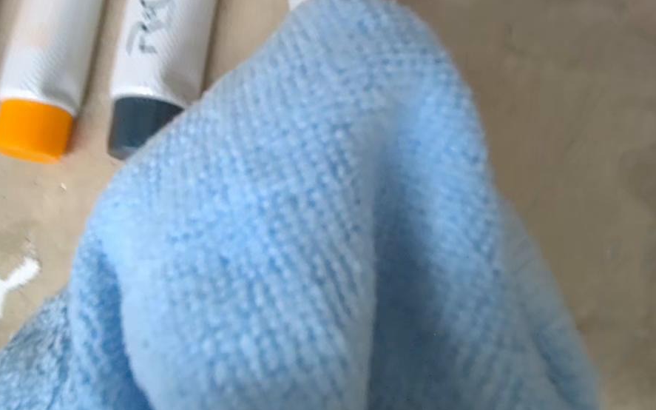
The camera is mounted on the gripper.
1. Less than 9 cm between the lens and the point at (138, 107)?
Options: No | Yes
No
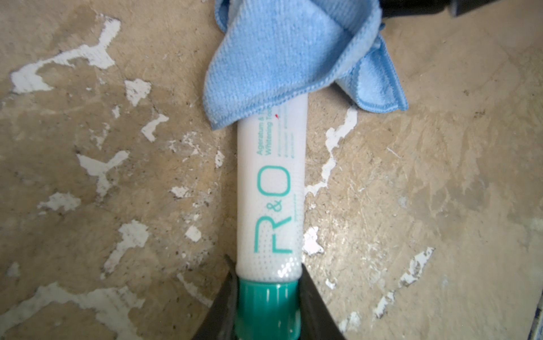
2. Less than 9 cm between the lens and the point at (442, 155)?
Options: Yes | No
No
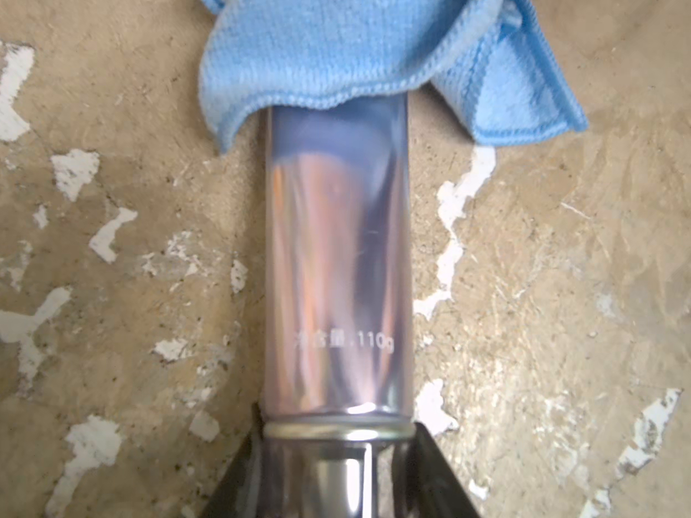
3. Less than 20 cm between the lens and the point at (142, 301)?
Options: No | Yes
Yes
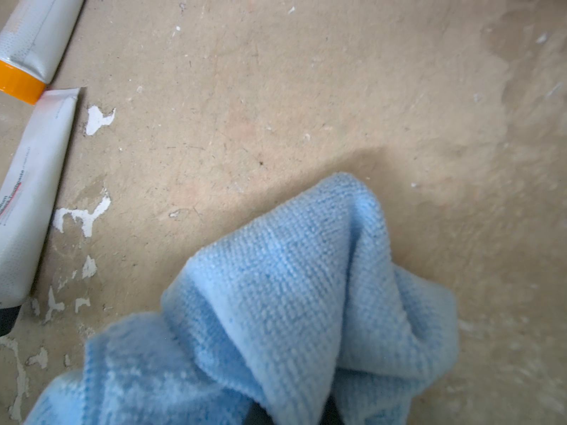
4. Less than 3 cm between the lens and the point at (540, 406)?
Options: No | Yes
No
